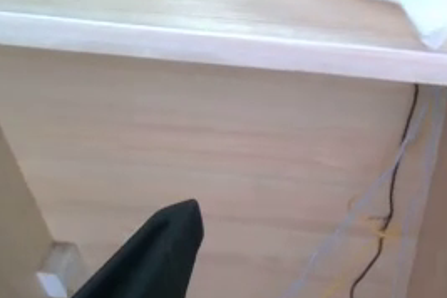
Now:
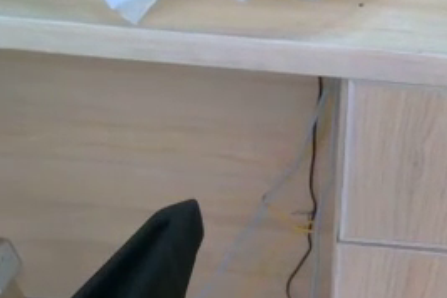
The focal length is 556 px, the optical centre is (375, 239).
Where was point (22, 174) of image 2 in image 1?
[98, 179]
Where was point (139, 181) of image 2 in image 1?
[216, 187]
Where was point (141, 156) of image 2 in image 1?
[222, 162]
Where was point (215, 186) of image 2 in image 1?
[292, 192]
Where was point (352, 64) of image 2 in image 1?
out of view
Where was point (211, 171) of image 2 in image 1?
[291, 177]
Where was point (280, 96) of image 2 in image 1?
[372, 104]
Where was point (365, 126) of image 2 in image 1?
out of view
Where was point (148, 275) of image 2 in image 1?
on the gripper
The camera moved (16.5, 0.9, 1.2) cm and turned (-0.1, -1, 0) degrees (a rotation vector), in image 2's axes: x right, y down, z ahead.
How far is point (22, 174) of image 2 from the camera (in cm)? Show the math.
Same point in image 1: (98, 179)
Lens distortion: small
Corrected for the turn = (98, 179) rotated by (0.1, 1, 0) degrees = (110, 179)
Disparity in x = 110 − 22 = 88 px
Pixels from centre = 110 − 375 = -265 px
Depth = (focal length × move right − pixels from centre × move ahead) / disparity = (556 × 16.5 − (-265) × 1.2) / 88 = (9174 − (-318)) / 88 = 9492 / 88 = 107.9 cm
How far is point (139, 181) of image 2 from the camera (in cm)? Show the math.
Same point in image 1: (216, 187)
Lens distortion: small
Corrected for the turn = (216, 187) rotated by (0.1, 1, 0) degrees = (226, 186)
Disparity in x = 226 − 139 = 87 px
Pixels from centre = 226 − 375 = -149 px
Depth = (focal length × move right − pixels from centre × move ahead) / disparity = (556 × 16.5 − (-149) × 1.2) / 87 = (9174 − (-178.8)) / 87 = 9352.8 / 87 = 107.5 cm
